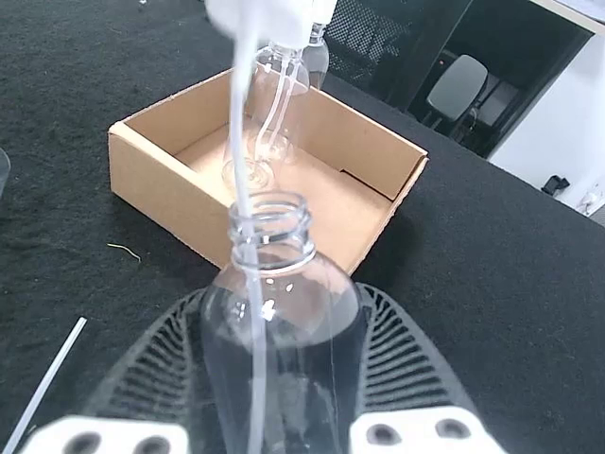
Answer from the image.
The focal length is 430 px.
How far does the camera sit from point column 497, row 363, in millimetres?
Approximately 260 millimetres

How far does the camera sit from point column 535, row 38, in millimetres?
Approximately 1194 millimetres

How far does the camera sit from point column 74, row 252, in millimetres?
Approximately 233 millimetres

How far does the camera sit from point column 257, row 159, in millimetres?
Approximately 318 millimetres

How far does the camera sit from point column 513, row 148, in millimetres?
Approximately 1428 millimetres

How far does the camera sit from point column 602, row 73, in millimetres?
Approximately 1188 millimetres

